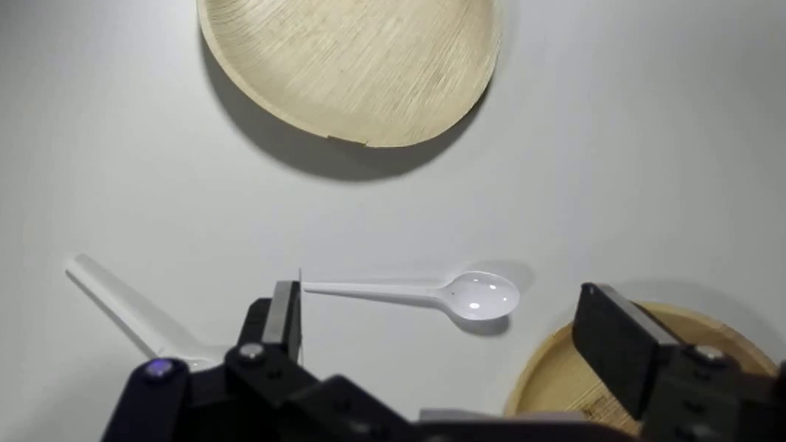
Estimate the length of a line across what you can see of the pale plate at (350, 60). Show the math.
Physical size ~ 22.8 cm
Opposite edges: (215, 59), (496, 59)
Size in the image = 496 - 215 = 281 px
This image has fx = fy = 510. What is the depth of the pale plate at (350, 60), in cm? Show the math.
Distance = focal length * physical size / size in the image = 510 * 22.8 / 281 = 41.4 cm
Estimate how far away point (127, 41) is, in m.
0.405
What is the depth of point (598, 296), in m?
0.147
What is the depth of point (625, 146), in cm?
44.2
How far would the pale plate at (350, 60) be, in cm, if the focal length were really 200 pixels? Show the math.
Distance = focal length * physical size / size in the image = 200 * 22.8 / 281 = 16.2 cm
